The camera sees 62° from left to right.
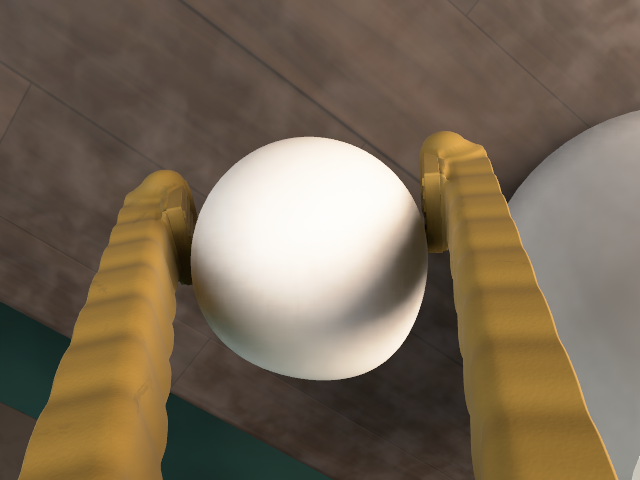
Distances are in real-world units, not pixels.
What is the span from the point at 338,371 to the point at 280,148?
77 mm

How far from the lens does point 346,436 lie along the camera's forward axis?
0.619 m

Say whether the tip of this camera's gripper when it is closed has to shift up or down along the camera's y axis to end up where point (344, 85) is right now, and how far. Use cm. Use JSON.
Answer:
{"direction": "up", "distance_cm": 11.4}

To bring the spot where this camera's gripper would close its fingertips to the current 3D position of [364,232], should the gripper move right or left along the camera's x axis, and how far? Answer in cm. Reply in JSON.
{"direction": "right", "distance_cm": 1.9}

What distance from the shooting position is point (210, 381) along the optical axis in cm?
58.2

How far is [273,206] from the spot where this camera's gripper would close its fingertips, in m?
0.072

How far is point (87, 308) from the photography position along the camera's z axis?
0.449ft

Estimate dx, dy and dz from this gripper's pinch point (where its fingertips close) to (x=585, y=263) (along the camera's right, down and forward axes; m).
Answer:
(0.191, 0.035, 0.139)

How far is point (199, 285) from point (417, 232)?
76 mm

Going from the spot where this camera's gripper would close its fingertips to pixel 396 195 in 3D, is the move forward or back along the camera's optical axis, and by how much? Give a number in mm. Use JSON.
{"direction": "back", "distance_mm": 55}

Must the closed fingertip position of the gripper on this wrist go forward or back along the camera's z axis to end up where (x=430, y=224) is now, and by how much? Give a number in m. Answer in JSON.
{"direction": "back", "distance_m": 0.033}

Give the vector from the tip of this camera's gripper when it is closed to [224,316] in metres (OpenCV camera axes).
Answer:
(-0.025, 0.043, -0.061)

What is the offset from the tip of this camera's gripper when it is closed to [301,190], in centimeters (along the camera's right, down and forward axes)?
(0.0, 0.3, -6.9)

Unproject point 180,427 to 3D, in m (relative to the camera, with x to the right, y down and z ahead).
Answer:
(-0.395, 0.531, 1.508)

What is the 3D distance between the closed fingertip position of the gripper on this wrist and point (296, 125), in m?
0.252

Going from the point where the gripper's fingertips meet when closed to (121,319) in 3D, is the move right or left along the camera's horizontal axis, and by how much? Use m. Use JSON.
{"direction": "left", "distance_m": 0.043}

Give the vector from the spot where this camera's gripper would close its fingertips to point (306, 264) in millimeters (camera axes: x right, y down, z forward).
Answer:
(1, 26, -76)

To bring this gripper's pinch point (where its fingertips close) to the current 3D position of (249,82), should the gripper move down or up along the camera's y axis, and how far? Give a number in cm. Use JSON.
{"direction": "up", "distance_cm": 11.6}

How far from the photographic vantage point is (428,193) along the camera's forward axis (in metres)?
0.195

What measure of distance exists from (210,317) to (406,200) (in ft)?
0.255
